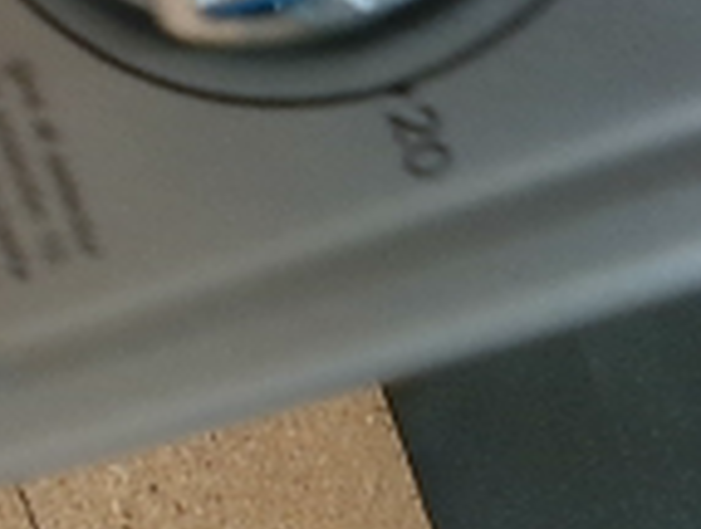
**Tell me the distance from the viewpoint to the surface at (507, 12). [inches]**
3.3

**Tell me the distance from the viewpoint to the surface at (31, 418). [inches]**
3.7

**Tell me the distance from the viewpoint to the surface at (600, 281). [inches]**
3.4

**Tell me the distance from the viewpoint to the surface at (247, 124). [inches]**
3.4

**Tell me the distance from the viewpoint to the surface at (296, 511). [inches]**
15.0

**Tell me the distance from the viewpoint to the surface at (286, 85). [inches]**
3.4

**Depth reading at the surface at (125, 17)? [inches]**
3.4

